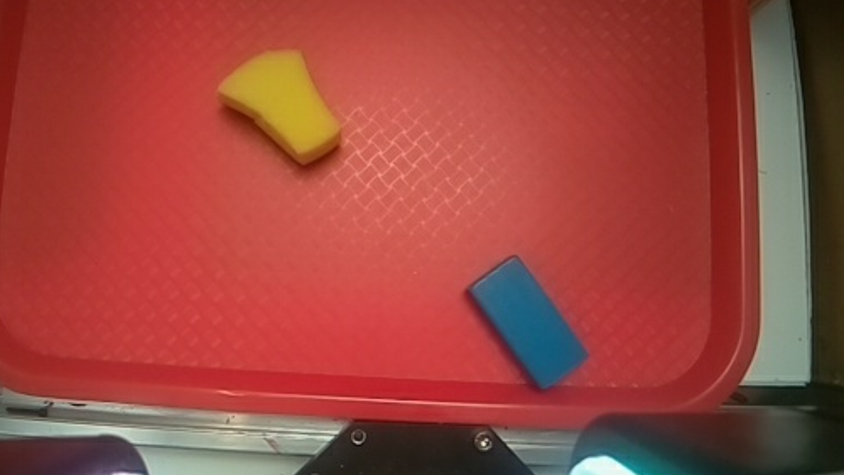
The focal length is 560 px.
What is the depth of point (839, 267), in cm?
27.4
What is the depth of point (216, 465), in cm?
28.5
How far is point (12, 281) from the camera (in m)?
0.296
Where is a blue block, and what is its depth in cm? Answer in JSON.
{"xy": [529, 322], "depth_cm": 27.0}
